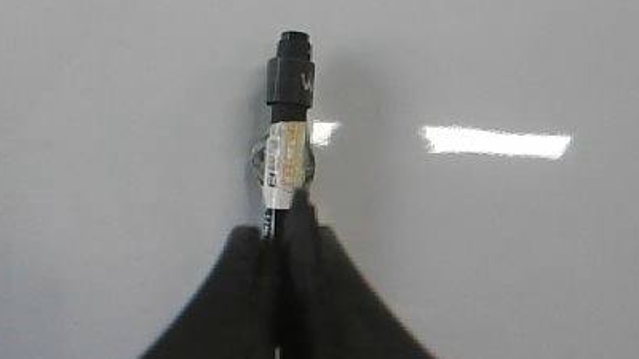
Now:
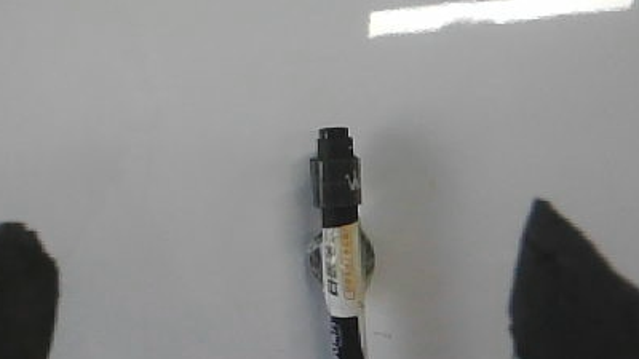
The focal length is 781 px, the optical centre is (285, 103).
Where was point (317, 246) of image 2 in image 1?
[262, 145]
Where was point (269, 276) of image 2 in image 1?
[211, 170]
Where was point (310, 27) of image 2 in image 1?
out of view
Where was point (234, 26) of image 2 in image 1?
out of view
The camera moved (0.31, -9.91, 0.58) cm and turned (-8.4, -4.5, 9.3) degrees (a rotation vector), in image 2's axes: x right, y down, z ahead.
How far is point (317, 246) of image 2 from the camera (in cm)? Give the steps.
In image 1: (262, 145)
Lens distortion: small
With the camera's turn undone = (262, 145) rotated by (8.4, 4.5, -9.3) degrees = (321, 29)
Parallax in y = 29 - 246 = -217 px
Pixels from centre = 29 - 103 = -74 px
Depth = (focal length * move down - pixels from centre * move ahead) / parallax = (781 * (-9.91) - (-74) * 0.58) / (-217) = (-7739.71 - (-42.92)) / (-217) = -7696.79 / (-217) = 35.5 cm
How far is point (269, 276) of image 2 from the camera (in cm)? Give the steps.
In image 1: (211, 170)
Lens distortion: small
With the camera's turn undone = (211, 170) rotated by (8.4, 4.5, -9.3) degrees = (275, 62)
Parallax in y = 62 - 276 = -214 px
Pixels from centre = 62 - 103 = -41 px
Depth = (focal length * move down - pixels from centre * move ahead) / parallax = (781 * (-9.91) - (-41) * 0.58) / (-214) = (-7739.71 - (-23.78)) / (-214) = -7715.93 / (-214) = 36.1 cm
